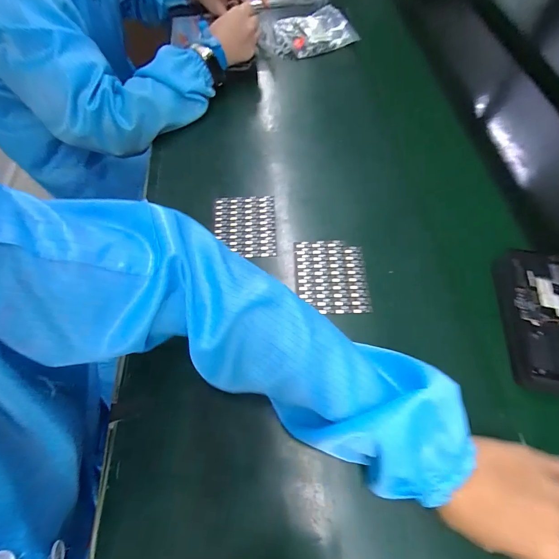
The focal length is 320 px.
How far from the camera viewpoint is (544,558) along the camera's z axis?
21.2 cm

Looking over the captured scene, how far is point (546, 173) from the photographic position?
0.80 metres

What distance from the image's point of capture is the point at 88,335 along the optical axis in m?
0.19

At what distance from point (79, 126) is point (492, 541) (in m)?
0.64

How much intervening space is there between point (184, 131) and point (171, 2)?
36.4 centimetres

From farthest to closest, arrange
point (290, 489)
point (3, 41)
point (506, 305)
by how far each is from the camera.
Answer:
point (3, 41)
point (506, 305)
point (290, 489)

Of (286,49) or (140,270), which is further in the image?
(286,49)

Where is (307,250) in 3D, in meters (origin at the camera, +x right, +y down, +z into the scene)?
(0.035, -0.036, 0.404)

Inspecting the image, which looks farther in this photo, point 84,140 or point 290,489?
point 84,140

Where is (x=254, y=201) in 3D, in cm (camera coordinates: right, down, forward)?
(-3.4, -10.6, 44.2)

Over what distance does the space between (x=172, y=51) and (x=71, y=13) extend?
0.13 meters

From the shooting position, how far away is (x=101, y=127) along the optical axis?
465 millimetres

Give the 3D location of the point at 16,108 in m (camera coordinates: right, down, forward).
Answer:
(-0.482, -0.312, 0.592)

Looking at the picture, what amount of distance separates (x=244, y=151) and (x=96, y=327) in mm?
405

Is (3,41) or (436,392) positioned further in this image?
(3,41)

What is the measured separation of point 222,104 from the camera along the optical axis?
55.7cm

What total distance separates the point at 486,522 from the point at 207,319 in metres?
0.25

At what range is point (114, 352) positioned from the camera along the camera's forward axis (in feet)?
0.66

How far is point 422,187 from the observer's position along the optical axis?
1.958 ft

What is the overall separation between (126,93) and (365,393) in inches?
19.44

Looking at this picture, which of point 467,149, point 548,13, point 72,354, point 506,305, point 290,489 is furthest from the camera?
point 548,13

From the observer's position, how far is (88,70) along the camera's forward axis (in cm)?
45.3

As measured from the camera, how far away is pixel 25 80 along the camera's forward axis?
17.61 inches
